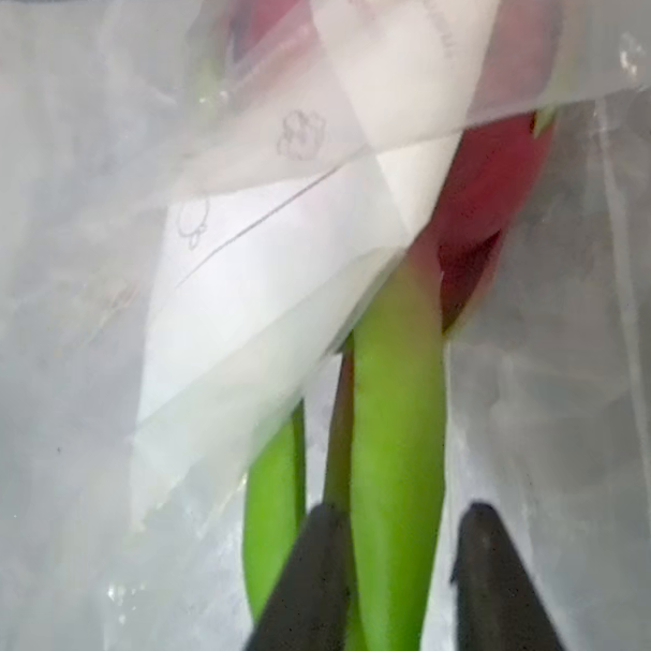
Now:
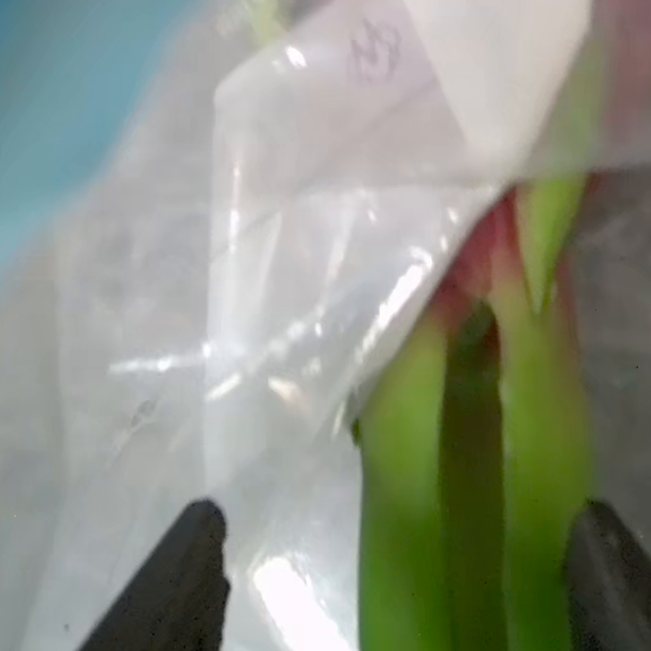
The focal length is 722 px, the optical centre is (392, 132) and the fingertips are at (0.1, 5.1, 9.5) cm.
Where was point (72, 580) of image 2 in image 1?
[63, 417]
